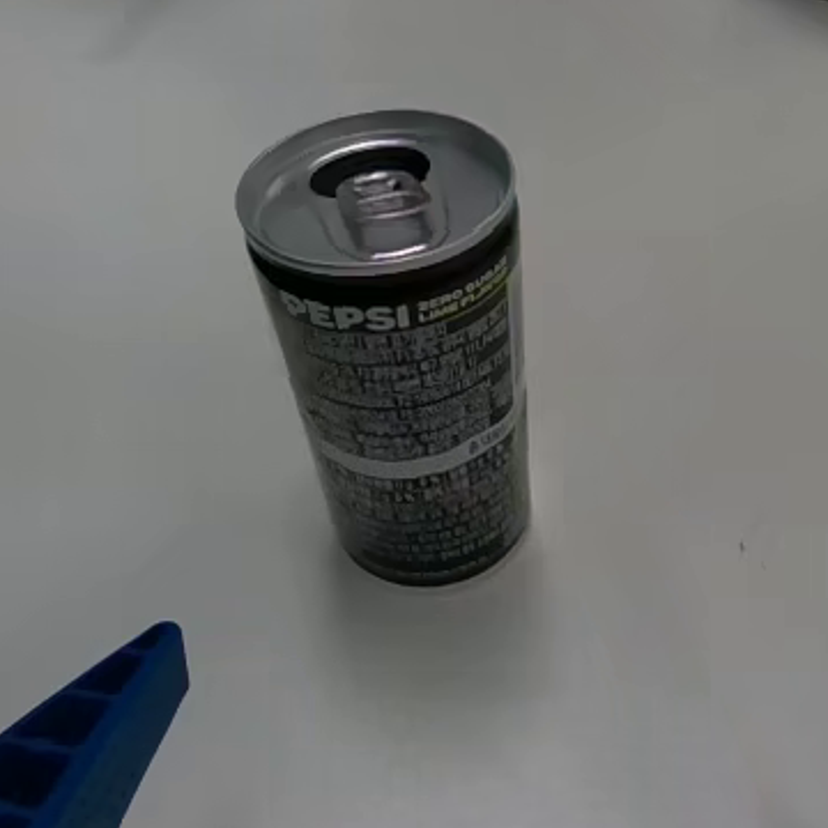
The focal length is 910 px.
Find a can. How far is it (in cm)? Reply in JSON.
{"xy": [399, 343], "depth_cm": 16.3}
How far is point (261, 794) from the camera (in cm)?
18.2
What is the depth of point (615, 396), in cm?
26.3
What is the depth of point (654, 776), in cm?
18.6
